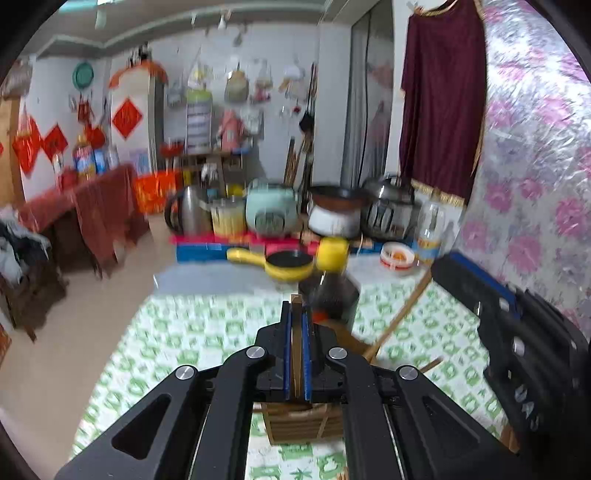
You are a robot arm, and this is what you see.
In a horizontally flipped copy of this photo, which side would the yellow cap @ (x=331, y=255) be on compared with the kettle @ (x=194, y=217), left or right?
left

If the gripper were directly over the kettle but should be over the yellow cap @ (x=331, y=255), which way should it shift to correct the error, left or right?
right

